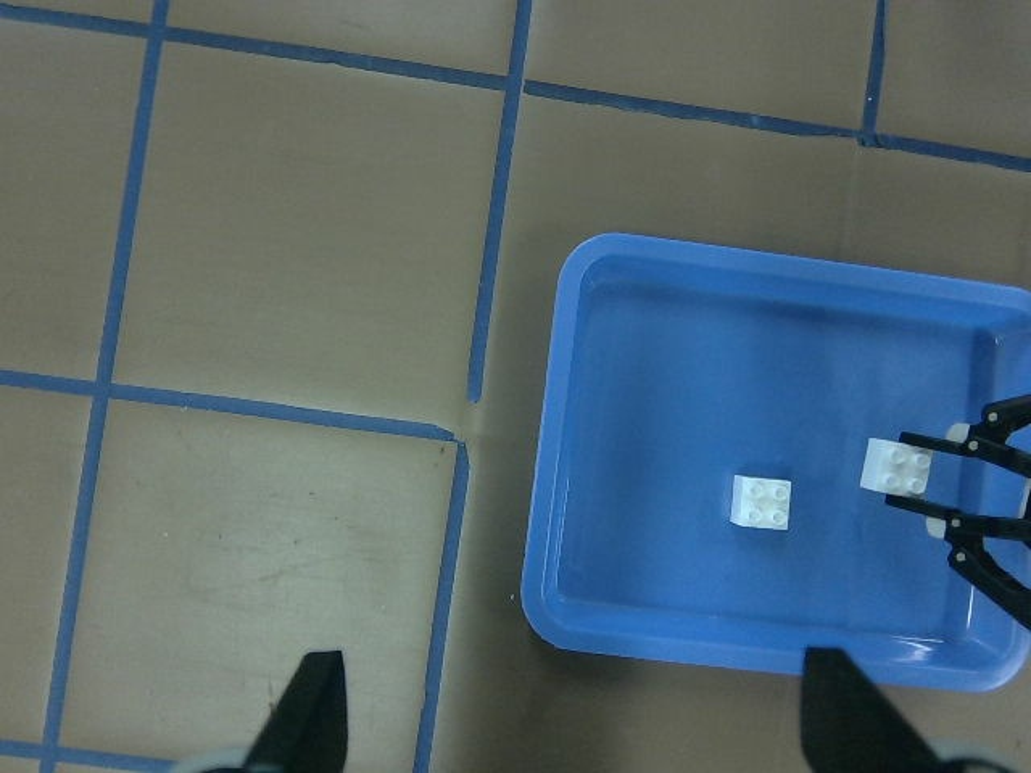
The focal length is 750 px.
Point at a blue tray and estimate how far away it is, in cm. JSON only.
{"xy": [706, 366], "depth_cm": 49.6}
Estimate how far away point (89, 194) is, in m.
0.47
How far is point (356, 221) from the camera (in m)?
0.48
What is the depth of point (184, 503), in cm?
47.4
